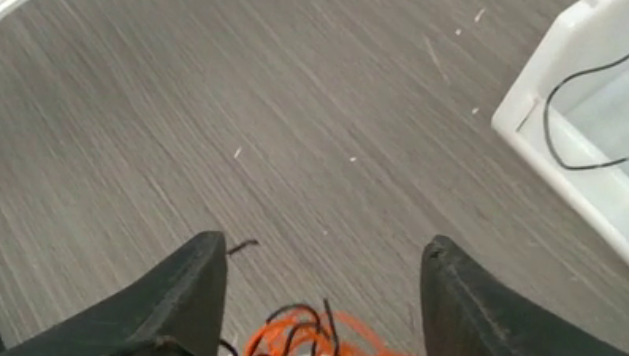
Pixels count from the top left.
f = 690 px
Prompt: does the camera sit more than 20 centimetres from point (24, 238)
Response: Yes

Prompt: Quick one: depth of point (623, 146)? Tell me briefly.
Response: Point (623, 146) sits 35 centimetres from the camera.

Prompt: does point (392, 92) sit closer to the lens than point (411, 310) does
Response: No

